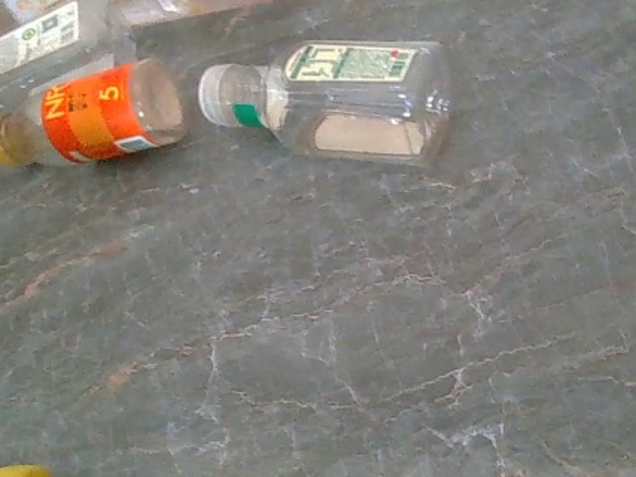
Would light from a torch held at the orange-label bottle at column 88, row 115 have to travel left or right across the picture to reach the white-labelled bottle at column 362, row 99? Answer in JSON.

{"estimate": "right"}

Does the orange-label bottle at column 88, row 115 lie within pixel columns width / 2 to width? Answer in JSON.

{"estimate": "no"}

